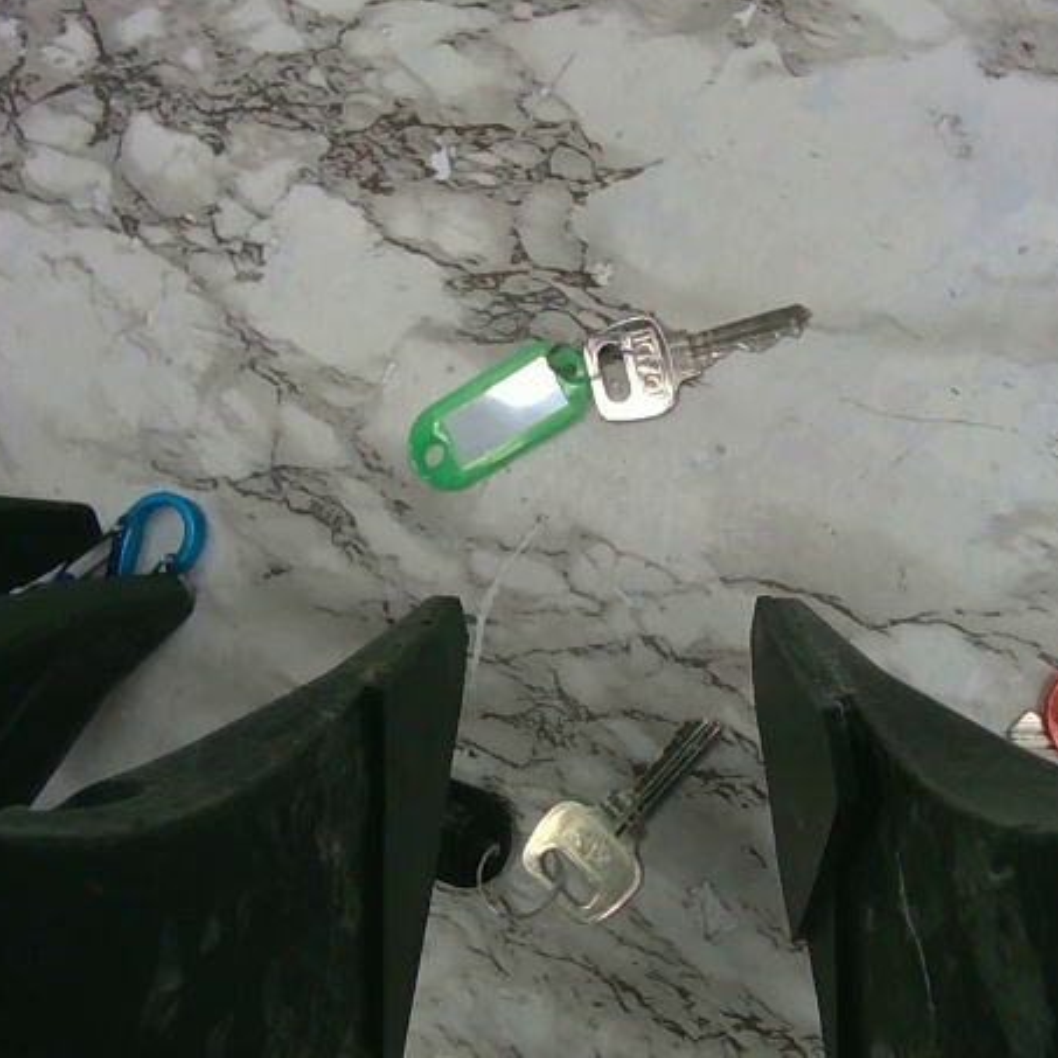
For a two-finger grasp, how wide is the green-tagged key seen at 529,398, in centimetres?
approximately 2.1 centimeters

Please estimate the real-world length of the green-tagged key seen at 529,398, taking its longest visible dimension. I need it in centimetres.
approximately 4.8 centimeters

ok so the blue snap-hook clip seen at 134,521 and the metal key blade seen at 699,736, which one is further away from the camera in this shot
the blue snap-hook clip

